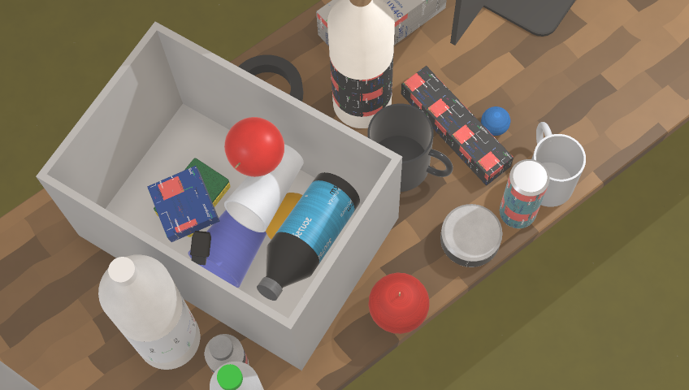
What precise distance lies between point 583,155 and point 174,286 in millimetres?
587

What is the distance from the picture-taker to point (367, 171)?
1.466 meters

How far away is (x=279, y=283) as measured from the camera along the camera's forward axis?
137.6 centimetres

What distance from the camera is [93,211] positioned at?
136.7 cm

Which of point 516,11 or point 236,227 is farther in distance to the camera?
point 516,11

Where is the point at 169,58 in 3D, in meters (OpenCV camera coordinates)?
(-0.242, -0.189, 1.523)

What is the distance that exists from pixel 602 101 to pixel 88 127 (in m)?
0.752

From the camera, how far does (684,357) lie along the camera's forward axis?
212.9 cm

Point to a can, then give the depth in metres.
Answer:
(471,235), 1.538 metres

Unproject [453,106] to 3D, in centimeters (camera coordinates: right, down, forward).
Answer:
(16.0, -13.0, 161.2)

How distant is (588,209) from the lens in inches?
88.40

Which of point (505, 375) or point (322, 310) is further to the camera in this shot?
point (505, 375)

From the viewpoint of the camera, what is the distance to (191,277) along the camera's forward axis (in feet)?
4.518

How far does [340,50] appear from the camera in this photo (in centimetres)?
144.3

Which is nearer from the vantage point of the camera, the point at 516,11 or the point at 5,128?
the point at 516,11

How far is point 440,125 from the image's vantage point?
1602mm

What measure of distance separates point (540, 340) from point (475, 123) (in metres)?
0.696

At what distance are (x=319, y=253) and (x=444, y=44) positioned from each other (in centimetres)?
46.2
